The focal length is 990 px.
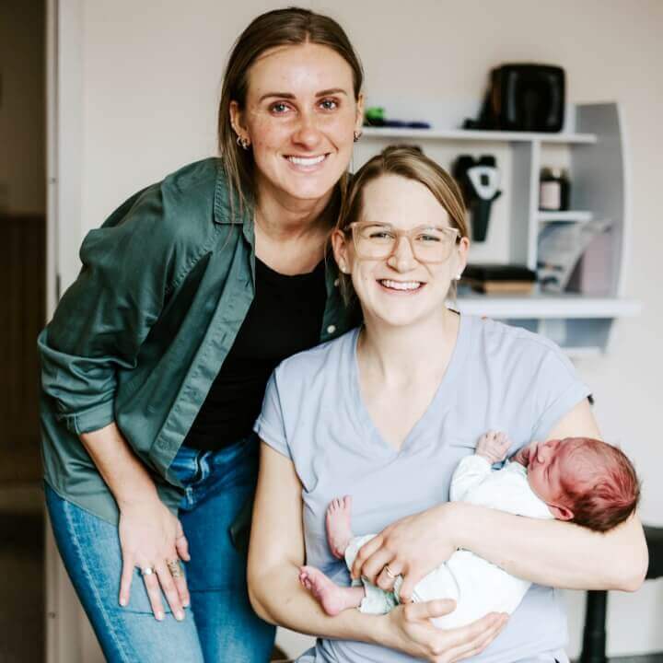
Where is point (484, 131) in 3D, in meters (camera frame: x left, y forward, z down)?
(-0.47, 3.02, -0.61)

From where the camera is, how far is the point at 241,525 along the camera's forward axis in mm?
1964

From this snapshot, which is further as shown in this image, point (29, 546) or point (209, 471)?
point (29, 546)

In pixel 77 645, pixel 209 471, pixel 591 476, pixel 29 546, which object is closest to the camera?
pixel 591 476

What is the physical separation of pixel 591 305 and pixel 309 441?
150cm

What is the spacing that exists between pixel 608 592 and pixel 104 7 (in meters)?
2.29

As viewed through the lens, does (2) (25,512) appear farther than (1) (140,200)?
Yes

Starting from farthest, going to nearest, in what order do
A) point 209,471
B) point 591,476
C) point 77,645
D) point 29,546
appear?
1. point 29,546
2. point 77,645
3. point 209,471
4. point 591,476

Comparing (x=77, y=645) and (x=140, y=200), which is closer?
(x=140, y=200)

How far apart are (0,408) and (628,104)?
8.25ft

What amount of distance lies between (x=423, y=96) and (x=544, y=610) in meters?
1.88

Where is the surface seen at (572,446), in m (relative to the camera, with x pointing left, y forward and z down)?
(-0.37, 1.53, 0.18)

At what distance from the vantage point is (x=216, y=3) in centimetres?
281

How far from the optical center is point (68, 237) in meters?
2.74

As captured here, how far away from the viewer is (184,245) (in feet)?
5.49

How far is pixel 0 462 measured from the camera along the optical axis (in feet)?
12.2

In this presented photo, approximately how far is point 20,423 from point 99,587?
2013 millimetres

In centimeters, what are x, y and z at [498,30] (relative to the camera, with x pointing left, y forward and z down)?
(-52, 311, -94)

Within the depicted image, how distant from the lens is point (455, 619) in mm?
1497

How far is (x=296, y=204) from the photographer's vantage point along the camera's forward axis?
5.80ft

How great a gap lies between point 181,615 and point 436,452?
589 mm

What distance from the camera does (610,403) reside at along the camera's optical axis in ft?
10.8

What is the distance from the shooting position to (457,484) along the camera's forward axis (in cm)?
157
